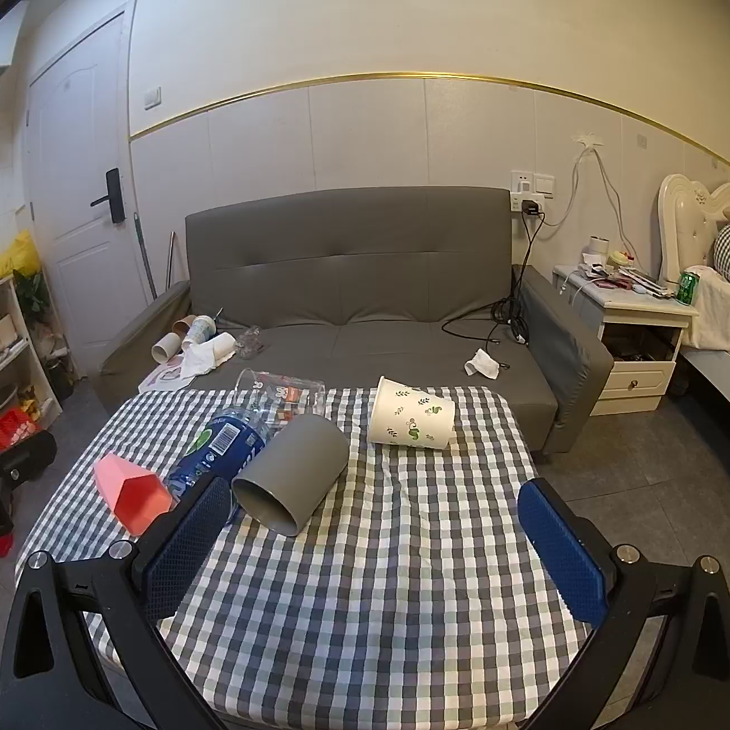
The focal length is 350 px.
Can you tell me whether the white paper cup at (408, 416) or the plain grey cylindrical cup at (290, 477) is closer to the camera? the plain grey cylindrical cup
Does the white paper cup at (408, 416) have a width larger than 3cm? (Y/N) Y
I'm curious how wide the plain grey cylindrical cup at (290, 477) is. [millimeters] 68mm
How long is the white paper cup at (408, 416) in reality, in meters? 0.083m
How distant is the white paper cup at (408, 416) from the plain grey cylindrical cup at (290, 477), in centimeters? 13.0cm
